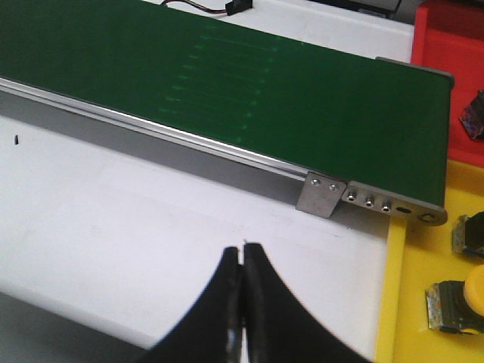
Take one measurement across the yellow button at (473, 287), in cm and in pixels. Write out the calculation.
True span ≈ 2.9 cm
Edge pixels: (473, 268), (473, 310)
Span in the image = 310 - 268 = 42 px
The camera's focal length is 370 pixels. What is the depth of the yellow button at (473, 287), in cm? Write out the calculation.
Depth = focal length · true span / span in the image = 370 · 2.9 / 42 = 25.5 cm
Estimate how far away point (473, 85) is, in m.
0.46
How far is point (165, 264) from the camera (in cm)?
33.5
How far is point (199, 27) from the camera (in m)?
0.39
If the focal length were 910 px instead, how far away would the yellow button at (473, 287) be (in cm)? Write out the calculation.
Depth = focal length · true span / span in the image = 910 · 2.9 / 42 = 62.8 cm
